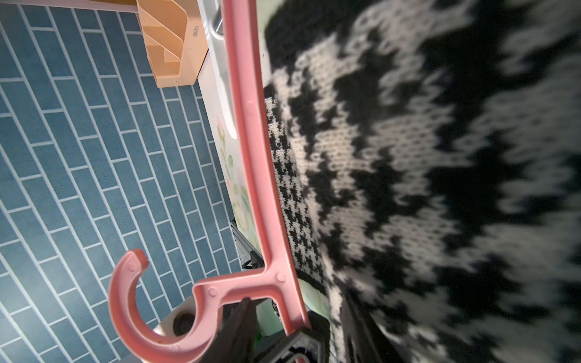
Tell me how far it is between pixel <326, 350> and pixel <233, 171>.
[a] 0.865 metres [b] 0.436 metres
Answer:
b
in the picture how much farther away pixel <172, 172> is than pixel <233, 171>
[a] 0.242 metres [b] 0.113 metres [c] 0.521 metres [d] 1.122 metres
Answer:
b
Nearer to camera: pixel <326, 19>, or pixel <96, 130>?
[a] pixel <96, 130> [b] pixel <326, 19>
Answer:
b
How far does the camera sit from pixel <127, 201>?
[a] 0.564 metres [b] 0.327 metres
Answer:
a
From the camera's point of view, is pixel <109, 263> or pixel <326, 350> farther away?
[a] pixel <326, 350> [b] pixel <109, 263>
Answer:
b
